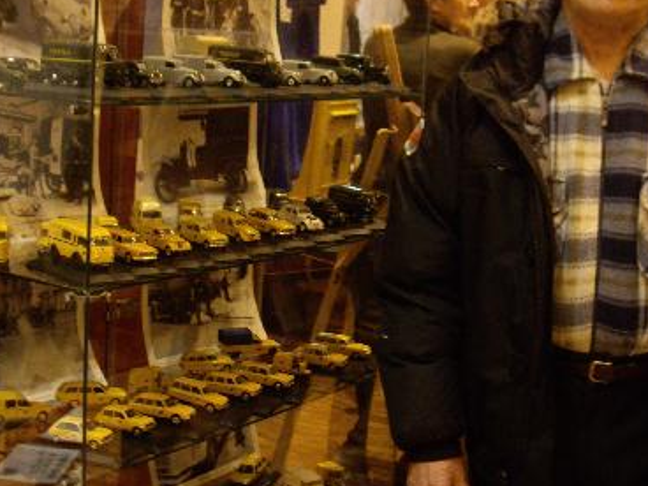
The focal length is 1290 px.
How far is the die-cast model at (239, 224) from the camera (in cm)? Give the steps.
Edge pixels: (219, 210), (253, 243)
True size ≈ 7.1 cm
Size in the image = √((253 − 219)² + (243 − 210)²) = 47 px
Depth = focal length × true size ÷ size in the image = 1290 × 7.1 ÷ 47 = 194.9 cm
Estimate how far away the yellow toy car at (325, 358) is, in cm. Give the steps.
Edge pixels: (296, 351), (349, 361)
True size ≈ 9.4 cm
Size in the image = √((349 − 296)² + (361 − 351)²) = 54 px
Depth = focal length × true size ÷ size in the image = 1290 × 9.4 ÷ 54 = 224.6 cm
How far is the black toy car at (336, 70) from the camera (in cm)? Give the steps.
Edge pixels: (310, 58), (363, 81)
True size ≈ 9.6 cm
Size in the image = √((363 − 310)² + (81 − 58)²) = 58 px
Depth = focal length × true size ÷ size in the image = 1290 × 9.6 ÷ 58 = 213.5 cm
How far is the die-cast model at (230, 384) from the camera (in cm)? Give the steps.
Edge pixels: (199, 379), (261, 391)
True size ≈ 10.0 cm
Size in the image = √((261 − 199)² + (391 − 379)²) = 63 px
Depth = focal length × true size ÷ size in the image = 1290 × 10.0 ÷ 63 = 204.8 cm
